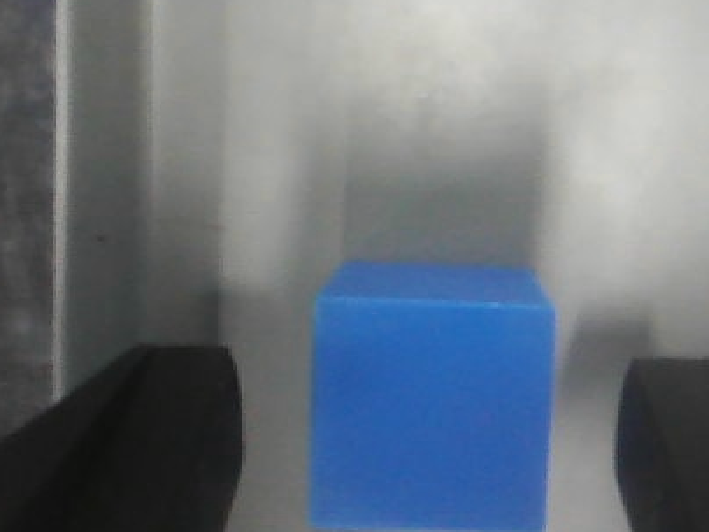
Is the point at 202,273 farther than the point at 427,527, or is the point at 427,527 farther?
the point at 202,273

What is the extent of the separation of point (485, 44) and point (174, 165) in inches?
2.34

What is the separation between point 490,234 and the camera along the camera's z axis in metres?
0.154

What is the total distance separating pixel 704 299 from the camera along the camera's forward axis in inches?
6.05

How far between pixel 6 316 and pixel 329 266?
0.205 feet

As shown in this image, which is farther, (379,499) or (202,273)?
(202,273)

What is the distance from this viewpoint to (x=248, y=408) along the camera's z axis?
0.533 ft

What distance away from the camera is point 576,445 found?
159 millimetres

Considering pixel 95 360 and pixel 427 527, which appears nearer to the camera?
pixel 427 527

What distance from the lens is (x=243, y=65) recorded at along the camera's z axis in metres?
0.154

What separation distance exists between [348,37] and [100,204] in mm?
53

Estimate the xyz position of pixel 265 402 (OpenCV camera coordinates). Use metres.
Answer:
(-0.016, 0.025, 0.162)

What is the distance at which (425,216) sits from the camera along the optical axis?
0.509 feet

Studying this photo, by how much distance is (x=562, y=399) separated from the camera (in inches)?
6.23

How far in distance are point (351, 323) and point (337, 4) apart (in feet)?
0.200

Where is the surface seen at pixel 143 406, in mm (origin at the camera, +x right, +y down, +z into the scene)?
(-26, 17, 110)

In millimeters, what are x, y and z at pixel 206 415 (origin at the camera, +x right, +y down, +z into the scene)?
(-18, 18, 108)

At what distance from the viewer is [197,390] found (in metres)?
0.113

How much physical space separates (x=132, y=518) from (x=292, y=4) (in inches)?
3.74

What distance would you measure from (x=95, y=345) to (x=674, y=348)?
0.342ft

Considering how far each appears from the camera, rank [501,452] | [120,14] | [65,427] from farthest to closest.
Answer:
[120,14]
[501,452]
[65,427]

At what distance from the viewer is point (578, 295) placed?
0.509ft

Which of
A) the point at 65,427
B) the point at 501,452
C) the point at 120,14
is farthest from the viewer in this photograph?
the point at 120,14
